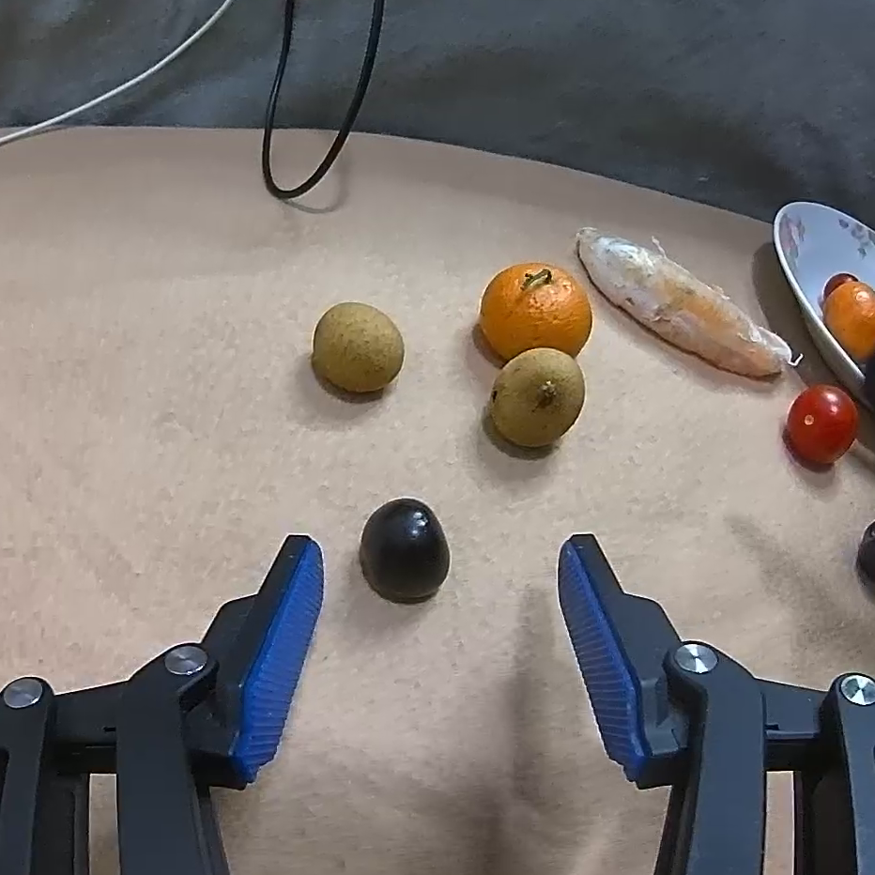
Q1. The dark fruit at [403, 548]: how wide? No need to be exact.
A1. 2 cm.

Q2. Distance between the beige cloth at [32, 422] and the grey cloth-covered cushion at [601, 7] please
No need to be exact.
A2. 28 cm.

